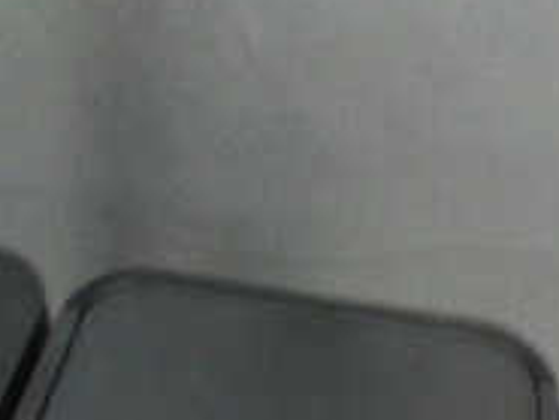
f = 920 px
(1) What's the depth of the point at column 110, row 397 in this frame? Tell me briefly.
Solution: About 204 mm.
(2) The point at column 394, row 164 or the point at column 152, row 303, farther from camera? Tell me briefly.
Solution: That's the point at column 394, row 164.
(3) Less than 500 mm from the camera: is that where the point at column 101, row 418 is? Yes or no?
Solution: Yes
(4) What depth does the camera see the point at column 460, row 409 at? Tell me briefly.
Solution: It's about 209 mm away.
